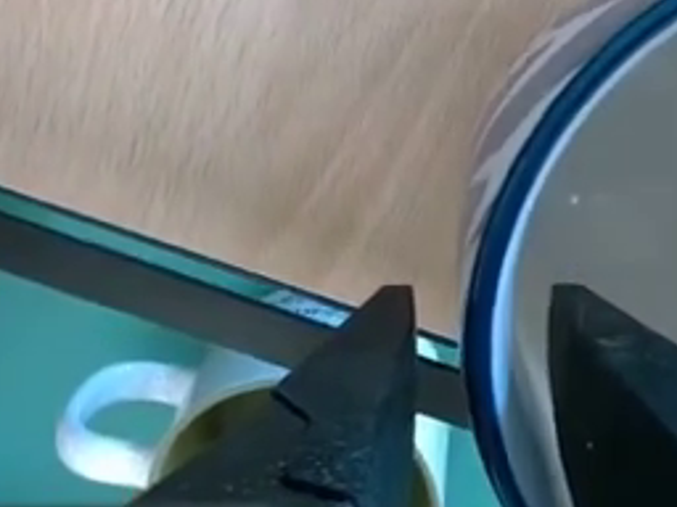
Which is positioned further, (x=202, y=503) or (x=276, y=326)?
(x=276, y=326)

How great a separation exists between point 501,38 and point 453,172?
3.1cm

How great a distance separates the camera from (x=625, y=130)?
0.392 ft

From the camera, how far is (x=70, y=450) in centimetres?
29.8

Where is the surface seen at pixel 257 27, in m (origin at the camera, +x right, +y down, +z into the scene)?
(-0.017, -0.048, 0.182)

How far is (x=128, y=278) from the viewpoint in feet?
0.563

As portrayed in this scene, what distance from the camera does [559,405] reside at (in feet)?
0.328

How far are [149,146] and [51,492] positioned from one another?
242mm

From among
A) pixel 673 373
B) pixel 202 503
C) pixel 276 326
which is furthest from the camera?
pixel 276 326

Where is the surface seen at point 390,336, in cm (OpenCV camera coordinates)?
(0.6, 0.8, 8.8)

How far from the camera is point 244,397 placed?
281mm

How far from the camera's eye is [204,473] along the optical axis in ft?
0.210

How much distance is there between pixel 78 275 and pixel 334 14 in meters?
0.074

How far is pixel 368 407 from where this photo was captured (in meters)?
0.073

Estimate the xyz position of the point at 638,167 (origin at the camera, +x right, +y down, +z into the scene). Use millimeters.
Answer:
(44, -13, 122)

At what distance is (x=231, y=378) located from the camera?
279mm

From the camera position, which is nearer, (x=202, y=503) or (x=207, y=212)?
(x=202, y=503)

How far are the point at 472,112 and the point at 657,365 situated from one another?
110 millimetres

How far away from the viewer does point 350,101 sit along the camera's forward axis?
185 mm

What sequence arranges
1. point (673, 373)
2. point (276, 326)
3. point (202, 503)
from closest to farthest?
point (202, 503), point (673, 373), point (276, 326)

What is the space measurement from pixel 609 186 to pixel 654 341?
43mm

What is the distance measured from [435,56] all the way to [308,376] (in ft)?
0.381
